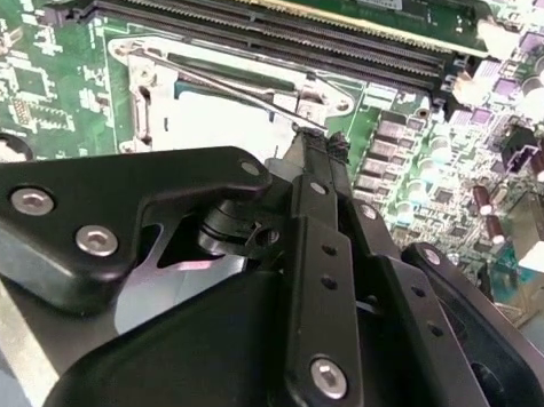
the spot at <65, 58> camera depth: 19.4 centimetres
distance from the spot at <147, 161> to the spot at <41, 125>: 16.1 centimetres
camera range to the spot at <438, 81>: 16.1 centimetres
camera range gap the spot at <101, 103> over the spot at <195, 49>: 3.1 centimetres
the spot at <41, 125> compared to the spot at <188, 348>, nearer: The spot at <188, 348>
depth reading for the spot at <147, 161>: 9.5 centimetres
